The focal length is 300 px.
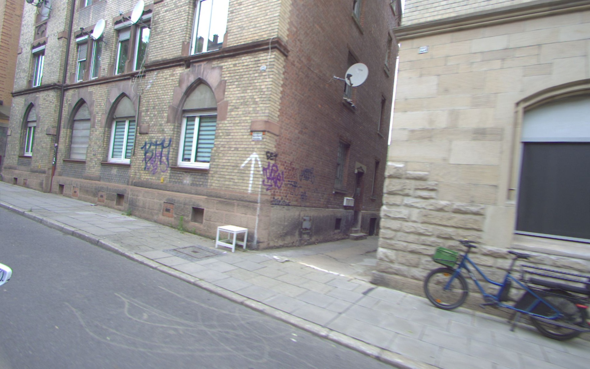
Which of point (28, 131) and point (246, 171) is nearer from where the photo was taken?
point (246, 171)

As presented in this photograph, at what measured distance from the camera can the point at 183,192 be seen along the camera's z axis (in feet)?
28.7

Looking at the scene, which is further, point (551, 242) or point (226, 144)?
point (226, 144)

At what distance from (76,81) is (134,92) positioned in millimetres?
4942

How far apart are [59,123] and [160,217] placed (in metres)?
8.66

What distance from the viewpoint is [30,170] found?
14.3m

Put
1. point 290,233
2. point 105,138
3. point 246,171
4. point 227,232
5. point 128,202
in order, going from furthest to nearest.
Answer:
point 105,138 > point 128,202 > point 290,233 > point 246,171 > point 227,232

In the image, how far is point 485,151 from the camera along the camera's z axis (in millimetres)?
4989

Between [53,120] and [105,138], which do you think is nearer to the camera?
[105,138]

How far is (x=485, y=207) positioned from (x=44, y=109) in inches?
692

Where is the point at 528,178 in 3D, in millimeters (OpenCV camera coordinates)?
(3698, -213, 4831)

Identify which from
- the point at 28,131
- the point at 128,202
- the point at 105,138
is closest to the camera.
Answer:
the point at 128,202

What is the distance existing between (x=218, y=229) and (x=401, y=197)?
183 inches

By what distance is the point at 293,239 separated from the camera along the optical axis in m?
8.74

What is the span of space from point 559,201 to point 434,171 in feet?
5.90

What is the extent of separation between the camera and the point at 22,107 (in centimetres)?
1523

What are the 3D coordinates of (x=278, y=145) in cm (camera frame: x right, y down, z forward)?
(-46, -117, 786)

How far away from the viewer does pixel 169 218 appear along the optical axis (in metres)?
8.90

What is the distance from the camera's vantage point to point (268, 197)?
299 inches

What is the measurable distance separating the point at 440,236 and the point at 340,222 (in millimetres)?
6718

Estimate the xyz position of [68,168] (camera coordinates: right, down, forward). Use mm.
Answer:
(-9724, -975, 12941)

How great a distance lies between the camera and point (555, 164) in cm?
466

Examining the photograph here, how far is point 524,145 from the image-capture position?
490cm
